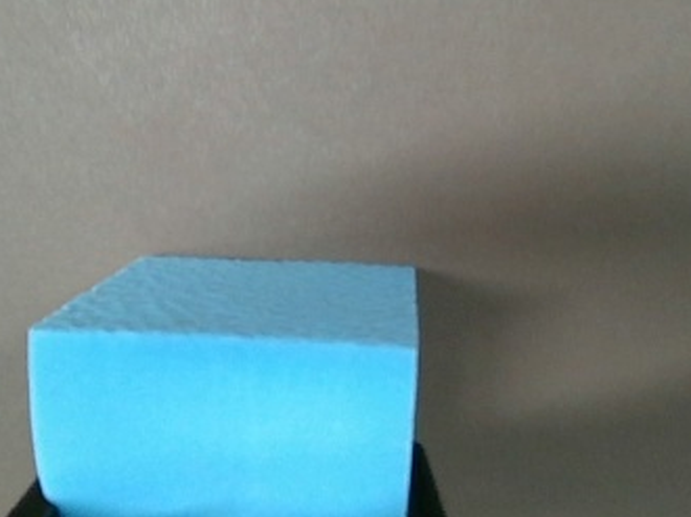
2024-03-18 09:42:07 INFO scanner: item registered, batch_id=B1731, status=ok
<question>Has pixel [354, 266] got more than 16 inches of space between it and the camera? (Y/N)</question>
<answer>N</answer>
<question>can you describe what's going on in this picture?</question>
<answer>a light blue block sits at the lower left, with dark bits that look like gripper fingers showing at its bottom corners. behind it is a plain grey-brown surface with soft shadows falling off to the right.</answer>
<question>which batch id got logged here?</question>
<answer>B1731</answer>
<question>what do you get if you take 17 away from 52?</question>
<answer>taking 17 away from 52 leaves 35.</answer>
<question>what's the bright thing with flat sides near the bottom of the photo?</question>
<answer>a blue foam-like block</answer>
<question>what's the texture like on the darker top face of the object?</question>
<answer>slightly rough and bumpy</answer>
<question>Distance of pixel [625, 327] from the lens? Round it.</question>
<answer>7 inches</answer>
